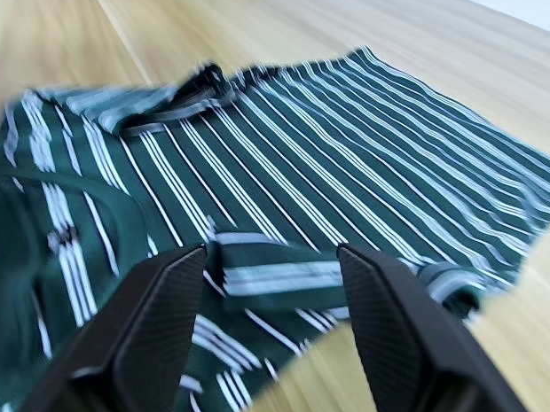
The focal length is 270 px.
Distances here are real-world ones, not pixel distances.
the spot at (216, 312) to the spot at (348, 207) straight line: 11.8 cm
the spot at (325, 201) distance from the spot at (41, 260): 17.9 cm
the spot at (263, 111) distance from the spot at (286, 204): 12.1 cm
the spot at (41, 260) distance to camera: 14.7 cm
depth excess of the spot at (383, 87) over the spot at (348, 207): 12.7 cm
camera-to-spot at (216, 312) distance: 14.0 cm
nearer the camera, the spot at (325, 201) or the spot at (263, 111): the spot at (325, 201)
